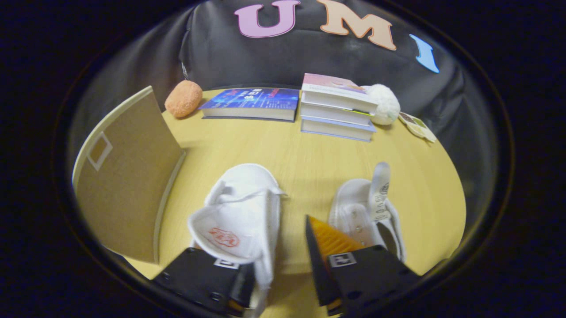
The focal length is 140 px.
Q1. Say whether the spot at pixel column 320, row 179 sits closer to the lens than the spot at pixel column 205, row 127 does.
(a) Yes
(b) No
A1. (a) Yes

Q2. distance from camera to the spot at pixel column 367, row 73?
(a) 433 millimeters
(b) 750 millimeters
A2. (a) 433 millimeters

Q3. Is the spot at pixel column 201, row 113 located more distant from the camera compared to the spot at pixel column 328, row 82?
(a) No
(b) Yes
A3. (b) Yes

